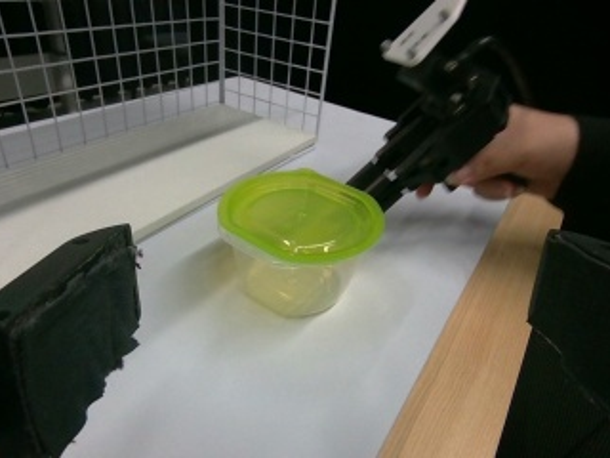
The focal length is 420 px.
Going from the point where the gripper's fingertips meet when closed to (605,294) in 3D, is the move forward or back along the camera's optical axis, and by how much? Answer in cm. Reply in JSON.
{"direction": "back", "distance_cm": 4.0}

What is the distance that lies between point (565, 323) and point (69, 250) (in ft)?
0.316

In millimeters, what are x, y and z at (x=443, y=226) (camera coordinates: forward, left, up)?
(395, -131, 3)

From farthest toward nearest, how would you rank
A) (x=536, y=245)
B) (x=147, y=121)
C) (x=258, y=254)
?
(x=147, y=121), (x=536, y=245), (x=258, y=254)

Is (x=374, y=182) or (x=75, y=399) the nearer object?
(x=75, y=399)

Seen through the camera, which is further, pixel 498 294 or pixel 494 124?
pixel 498 294

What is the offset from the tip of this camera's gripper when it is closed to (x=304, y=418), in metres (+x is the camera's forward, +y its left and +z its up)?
(0.102, 0.008, -0.092)

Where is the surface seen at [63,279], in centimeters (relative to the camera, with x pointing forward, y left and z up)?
(6.5, 3.9, -0.8)

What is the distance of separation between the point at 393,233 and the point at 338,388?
6.92 inches

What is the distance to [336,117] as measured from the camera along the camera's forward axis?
0.624m

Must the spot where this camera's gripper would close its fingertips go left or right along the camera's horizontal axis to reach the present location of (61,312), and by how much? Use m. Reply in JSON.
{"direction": "left", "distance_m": 0.045}

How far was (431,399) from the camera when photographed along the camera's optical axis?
0.257 meters

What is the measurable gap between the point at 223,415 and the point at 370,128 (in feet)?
1.560

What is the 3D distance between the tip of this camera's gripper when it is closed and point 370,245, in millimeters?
135

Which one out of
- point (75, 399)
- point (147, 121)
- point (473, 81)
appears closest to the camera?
point (75, 399)

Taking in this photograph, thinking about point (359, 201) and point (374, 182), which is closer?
point (359, 201)

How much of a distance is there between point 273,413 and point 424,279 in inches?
6.47

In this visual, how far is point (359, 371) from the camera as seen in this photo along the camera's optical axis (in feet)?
0.804

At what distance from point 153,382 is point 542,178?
30.8cm

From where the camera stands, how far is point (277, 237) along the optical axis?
0.252 metres

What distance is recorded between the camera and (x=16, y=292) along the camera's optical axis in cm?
6.1

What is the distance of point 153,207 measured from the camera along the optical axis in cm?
34.0

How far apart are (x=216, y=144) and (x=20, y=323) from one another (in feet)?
1.367

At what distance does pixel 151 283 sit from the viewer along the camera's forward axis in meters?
0.282

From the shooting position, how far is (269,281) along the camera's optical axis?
256 millimetres

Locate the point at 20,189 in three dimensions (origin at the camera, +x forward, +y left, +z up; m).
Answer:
(0.334, 0.235, 0.032)

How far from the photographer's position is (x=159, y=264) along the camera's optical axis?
299 millimetres
